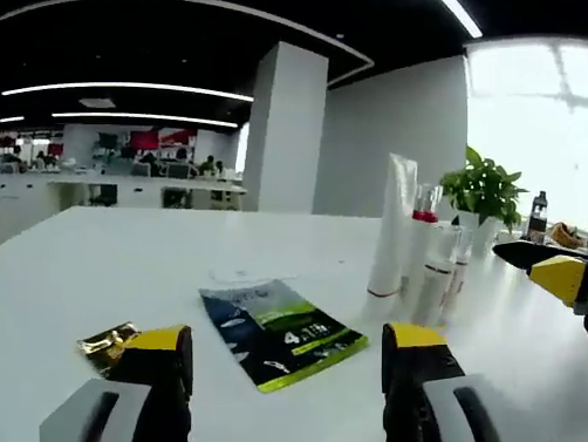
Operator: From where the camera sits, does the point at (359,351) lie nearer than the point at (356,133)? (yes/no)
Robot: Yes.
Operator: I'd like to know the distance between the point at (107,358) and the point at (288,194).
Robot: 2.51 metres.
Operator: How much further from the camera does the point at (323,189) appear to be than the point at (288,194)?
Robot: 0.74 metres.
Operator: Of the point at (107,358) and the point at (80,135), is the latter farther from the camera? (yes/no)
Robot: Yes.
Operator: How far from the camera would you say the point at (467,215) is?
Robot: 0.73 metres.
